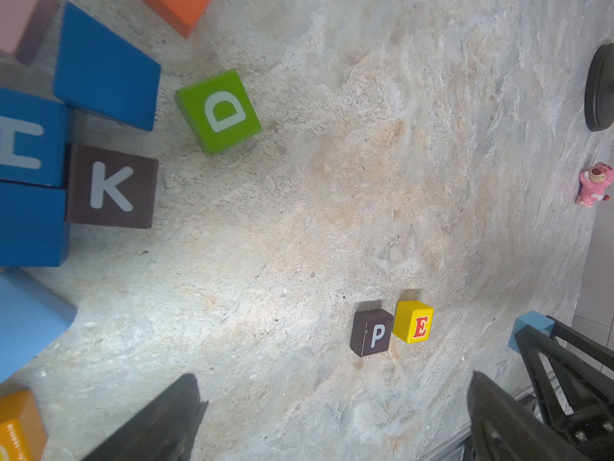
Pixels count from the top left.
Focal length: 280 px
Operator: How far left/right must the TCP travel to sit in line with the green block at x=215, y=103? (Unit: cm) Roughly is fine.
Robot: Left: 6 cm
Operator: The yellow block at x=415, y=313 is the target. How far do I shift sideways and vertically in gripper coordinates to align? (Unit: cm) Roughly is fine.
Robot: Right: 7 cm, down: 8 cm
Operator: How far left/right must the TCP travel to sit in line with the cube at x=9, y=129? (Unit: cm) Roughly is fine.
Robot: Left: 11 cm
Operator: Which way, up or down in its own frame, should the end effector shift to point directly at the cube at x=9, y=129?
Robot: Up
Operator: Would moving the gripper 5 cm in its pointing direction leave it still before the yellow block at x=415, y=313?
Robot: Yep
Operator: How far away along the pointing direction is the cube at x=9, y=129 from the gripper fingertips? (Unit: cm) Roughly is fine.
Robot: Roughly 4 cm
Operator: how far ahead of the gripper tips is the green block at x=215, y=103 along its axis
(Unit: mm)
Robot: Roughly 78 mm
